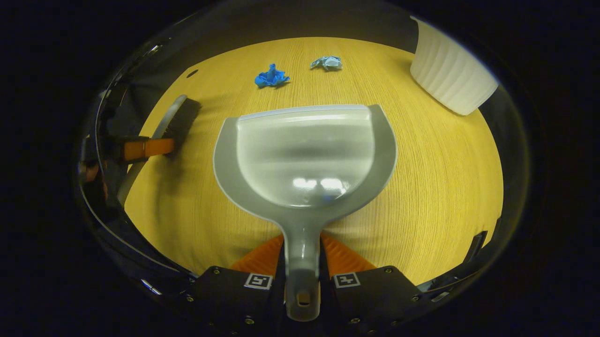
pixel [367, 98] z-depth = 6.3 inches
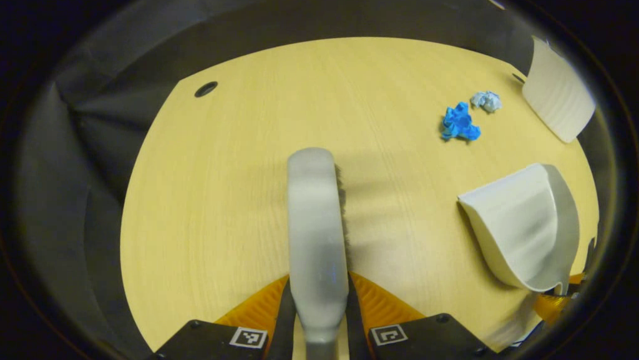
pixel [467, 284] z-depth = 5.5 inches
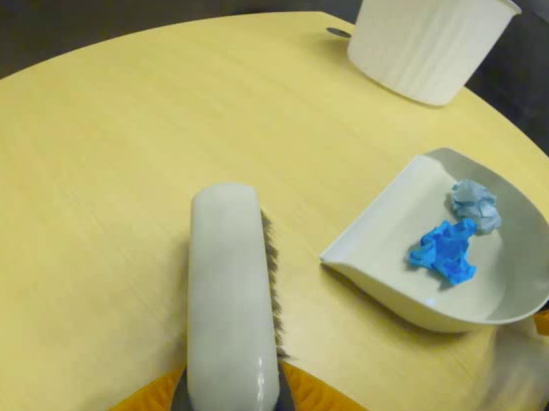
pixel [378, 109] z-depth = 16.8 inches
